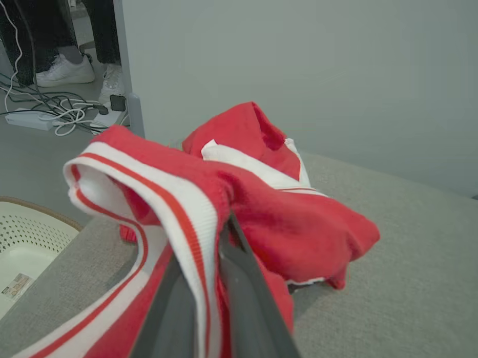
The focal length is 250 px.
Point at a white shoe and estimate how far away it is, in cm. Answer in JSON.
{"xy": [66, 73], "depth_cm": 123.2}
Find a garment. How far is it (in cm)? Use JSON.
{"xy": [168, 214], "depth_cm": 8.2}
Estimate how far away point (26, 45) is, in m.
1.04
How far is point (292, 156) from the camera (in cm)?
30.7
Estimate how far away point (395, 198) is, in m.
0.29
